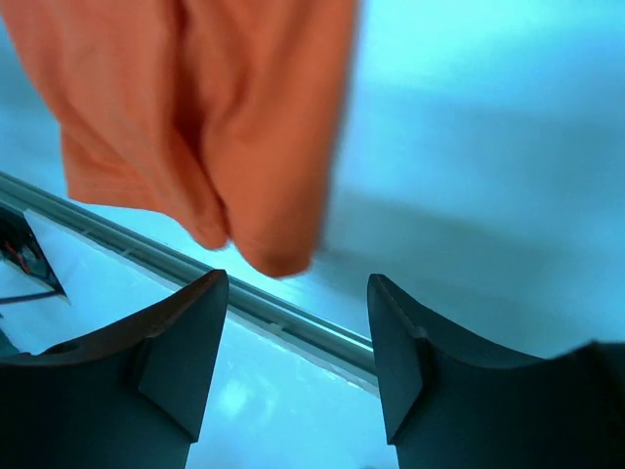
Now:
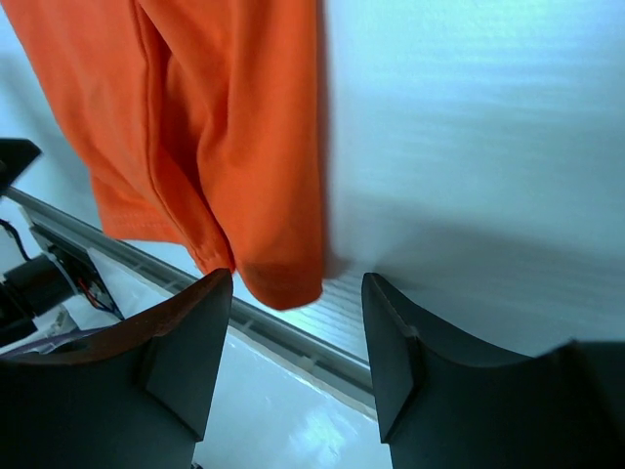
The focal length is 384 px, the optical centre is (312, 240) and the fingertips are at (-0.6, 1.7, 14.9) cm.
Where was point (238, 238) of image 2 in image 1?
[242, 212]
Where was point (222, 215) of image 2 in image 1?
[224, 188]
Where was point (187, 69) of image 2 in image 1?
[213, 45]
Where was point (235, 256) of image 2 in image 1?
[235, 229]
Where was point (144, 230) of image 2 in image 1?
[118, 195]
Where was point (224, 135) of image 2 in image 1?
[234, 115]
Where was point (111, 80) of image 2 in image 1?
[111, 41]
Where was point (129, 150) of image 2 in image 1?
[126, 114]
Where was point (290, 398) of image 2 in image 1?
[259, 361]
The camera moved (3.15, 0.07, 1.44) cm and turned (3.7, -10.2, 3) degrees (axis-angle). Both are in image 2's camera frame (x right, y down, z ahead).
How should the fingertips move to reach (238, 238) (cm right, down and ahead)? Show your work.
In image 1: (242, 212)
Lens distortion: small
With the camera's turn undone = (242, 212) rotated by (-3.7, 10.2, -3) degrees = (311, 239)
Disparity in x = 311 - 238 = 73 px
Pixels from centre = 311 - 312 = -1 px
Depth = (focal length * move right - pixels from centre * move ahead) / disparity = (384 * 3.15 - (-1) * 1.44) / 73 = (1209.6 - (-1.44)) / 73 = 1211.04 / 73 = 16.6 cm
Right of the camera = (x - centre x) * depth / focal length = (238 - 312) * 16.6 / 384 = -3.2 cm
Down from the camera = (y - centre y) * depth / focal length = (238 - 240) * 16.6 / 384 = -0.1 cm
From the fingertips = (right, down, depth) - fingertips = (-3.2, -0.1, 16.6) - (-0.6, 1.7, 14.9) = (-2.6, -1.8, 1.7) cm
If I closed now, would that point be between the fingertips? no
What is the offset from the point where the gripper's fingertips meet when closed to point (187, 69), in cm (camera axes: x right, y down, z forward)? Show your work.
In image 1: (213, 45)
Lens distortion: small
With the camera's turn undone = (213, 45) rotated by (-3.7, 10.2, -3) degrees = (276, 84)
Disparity in x = 276 - 187 = 89 px
Pixels from centre = 276 - 312 = -36 px
Depth = (focal length * move right - pixels from centre * move ahead) / disparity = (384 * 3.15 - (-36) * 1.44) / 89 = (1209.6 - (-51.84)) / 89 = 1261.44 / 89 = 14.2 cm
Right of the camera = (x - centre x) * depth / focal length = (187 - 312) * 14.2 / 384 = -4.6 cm
Down from the camera = (y - centre y) * depth / focal length = (69 - 240) * 14.2 / 384 = -6.3 cm
From the fingertips = (right, down, depth) - fingertips = (-4.6, -6.3, 14.2) - (-0.6, 1.7, 14.9) = (-4.0, -8.0, -0.7) cm
If I closed now, would that point be between the fingertips? no
